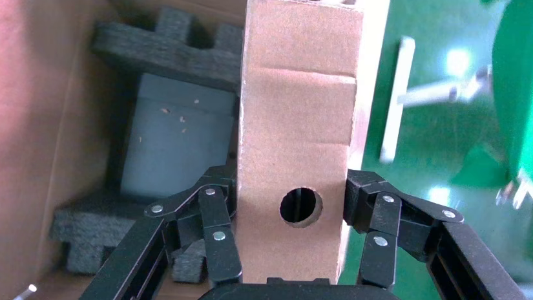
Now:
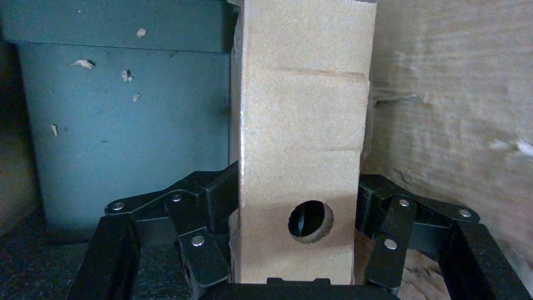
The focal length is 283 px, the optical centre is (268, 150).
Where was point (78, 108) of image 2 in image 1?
[155, 130]
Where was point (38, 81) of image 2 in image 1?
[142, 114]
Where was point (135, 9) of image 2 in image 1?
[196, 91]
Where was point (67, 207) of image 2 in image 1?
[132, 180]
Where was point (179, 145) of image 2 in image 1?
[199, 158]
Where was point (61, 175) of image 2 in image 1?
[135, 162]
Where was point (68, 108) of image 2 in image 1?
[151, 129]
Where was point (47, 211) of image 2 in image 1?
[121, 180]
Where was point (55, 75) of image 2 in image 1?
[150, 113]
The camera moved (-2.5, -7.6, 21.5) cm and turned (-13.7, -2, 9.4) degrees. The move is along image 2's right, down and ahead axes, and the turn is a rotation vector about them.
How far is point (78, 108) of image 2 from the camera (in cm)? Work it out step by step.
In image 1: (155, 130)
Lens distortion: small
Without the rotation = (155, 130) rotated by (13.7, 2, -9.4) degrees = (155, 79)
Parallax in x = 155 − 78 = 77 px
Pixels from centre = 155 − 268 = -113 px
Depth = (focal length × move right − pixels from centre × move ahead) / parallax = (283 × (-2.5) − (-113) × 21.5) / 77 = (-707.5 − (-2429.5)) / 77 = 1722 / 77 = 22.4 cm
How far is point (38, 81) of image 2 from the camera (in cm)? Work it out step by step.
In image 1: (142, 114)
Lens distortion: small
Without the rotation = (142, 114) rotated by (13.7, 2, -9.4) degrees = (137, 65)
Parallax in x = 137 − 38 = 99 px
Pixels from centre = 137 − 268 = -131 px
Depth = (focal length × move right − pixels from centre × move ahead) / parallax = (283 × (-2.5) − (-131) × 21.5) / 99 = (-707.5 − (-2816.5)) / 99 = 2109 / 99 = 21.3 cm
